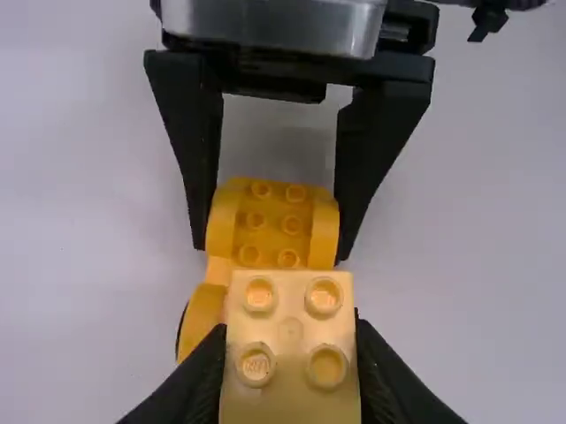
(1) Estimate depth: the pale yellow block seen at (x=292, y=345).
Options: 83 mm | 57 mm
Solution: 83 mm
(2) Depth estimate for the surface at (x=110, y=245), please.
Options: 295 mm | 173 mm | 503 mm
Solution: 173 mm
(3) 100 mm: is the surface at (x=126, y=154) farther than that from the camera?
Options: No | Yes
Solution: Yes
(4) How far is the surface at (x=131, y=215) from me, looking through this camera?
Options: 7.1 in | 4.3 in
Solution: 7.1 in
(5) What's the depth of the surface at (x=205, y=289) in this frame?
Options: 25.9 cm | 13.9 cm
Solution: 13.9 cm
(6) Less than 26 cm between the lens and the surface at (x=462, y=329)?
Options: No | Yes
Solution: Yes
